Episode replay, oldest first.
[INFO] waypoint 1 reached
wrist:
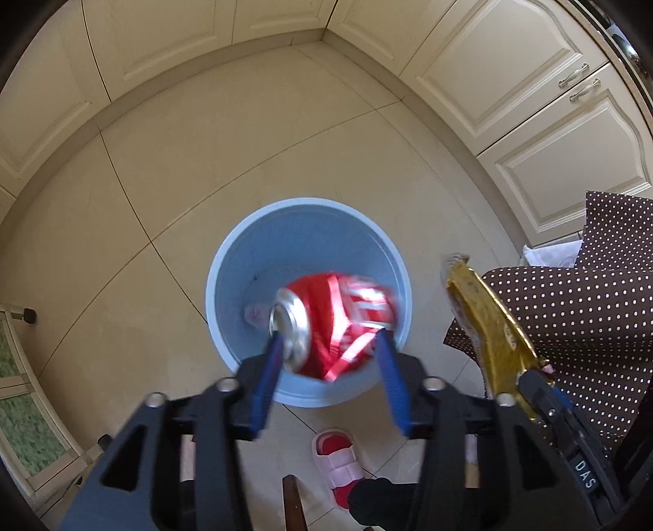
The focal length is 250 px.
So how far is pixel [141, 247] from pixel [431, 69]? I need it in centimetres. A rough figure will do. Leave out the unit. 99
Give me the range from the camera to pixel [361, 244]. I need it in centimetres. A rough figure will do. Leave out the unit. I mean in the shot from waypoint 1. 34
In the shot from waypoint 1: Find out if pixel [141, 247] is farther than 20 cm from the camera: yes
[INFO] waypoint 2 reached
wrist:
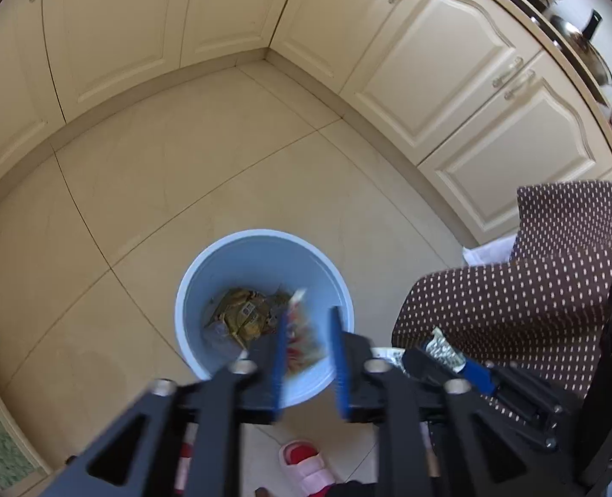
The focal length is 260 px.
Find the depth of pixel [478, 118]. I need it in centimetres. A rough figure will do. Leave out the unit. 61
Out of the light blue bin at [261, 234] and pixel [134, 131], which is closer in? light blue bin at [261, 234]
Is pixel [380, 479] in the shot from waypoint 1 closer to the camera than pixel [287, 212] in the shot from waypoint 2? yes
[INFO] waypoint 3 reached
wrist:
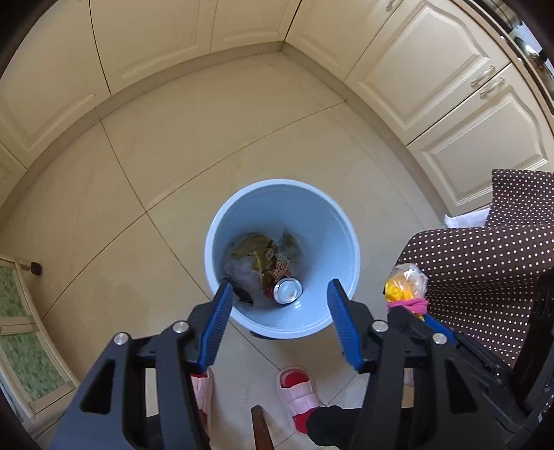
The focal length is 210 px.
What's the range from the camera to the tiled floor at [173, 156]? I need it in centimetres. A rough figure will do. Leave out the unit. 56
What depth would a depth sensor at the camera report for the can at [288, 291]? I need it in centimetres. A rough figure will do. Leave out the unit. 44
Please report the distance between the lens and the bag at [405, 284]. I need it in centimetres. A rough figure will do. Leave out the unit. 14
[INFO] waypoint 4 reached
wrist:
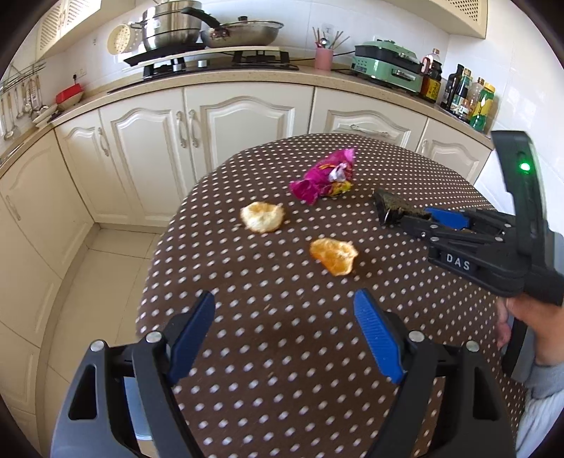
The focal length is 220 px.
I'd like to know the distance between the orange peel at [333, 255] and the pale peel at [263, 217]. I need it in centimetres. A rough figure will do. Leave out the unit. 7
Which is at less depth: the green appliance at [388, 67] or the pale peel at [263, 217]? pale peel
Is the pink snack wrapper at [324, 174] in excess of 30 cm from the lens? no
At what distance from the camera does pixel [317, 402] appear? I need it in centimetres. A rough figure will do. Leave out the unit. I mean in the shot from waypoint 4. 10
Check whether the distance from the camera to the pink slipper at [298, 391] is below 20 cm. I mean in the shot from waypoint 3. no
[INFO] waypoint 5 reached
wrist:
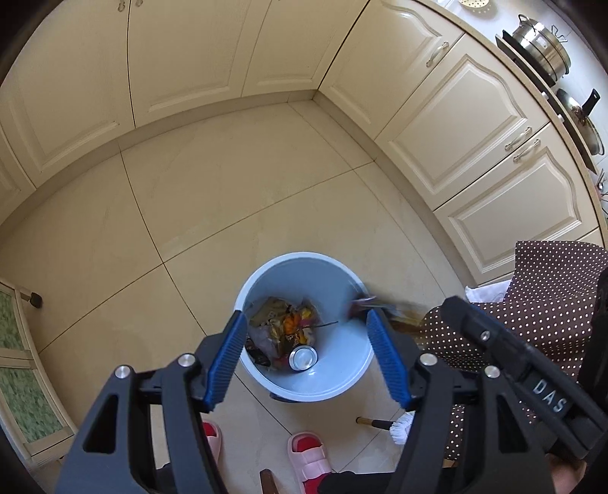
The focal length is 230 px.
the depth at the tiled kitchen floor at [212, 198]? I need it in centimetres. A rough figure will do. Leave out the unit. 65
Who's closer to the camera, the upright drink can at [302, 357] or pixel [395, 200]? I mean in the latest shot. upright drink can at [302, 357]
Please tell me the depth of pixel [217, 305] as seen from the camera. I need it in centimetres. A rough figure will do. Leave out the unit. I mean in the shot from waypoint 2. 51
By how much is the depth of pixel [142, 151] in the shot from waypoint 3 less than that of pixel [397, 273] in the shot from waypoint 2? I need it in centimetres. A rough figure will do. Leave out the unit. 24
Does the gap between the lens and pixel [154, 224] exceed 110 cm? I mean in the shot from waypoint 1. no
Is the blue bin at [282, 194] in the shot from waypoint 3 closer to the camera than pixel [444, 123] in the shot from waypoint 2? yes
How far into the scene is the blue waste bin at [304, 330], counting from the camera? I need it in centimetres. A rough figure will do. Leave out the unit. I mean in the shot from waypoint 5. 55
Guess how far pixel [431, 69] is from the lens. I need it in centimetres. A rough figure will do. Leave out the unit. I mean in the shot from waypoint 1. 58
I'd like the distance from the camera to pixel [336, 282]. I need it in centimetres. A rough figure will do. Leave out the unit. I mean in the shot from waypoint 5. 44
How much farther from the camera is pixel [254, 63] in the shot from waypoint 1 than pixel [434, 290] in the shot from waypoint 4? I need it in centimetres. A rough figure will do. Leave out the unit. 46
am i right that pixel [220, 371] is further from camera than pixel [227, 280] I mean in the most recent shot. no
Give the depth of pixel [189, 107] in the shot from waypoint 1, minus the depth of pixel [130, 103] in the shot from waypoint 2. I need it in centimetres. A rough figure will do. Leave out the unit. -10
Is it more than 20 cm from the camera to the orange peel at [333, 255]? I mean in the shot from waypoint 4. no
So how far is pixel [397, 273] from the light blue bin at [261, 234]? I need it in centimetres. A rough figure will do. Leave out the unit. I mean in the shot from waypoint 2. 54
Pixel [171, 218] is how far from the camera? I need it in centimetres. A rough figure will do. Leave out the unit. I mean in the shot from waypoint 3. 51
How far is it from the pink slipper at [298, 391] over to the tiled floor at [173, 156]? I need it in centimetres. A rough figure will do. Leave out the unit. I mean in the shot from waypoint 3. 74
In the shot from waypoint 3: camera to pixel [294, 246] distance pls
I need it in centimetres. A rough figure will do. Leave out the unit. 51
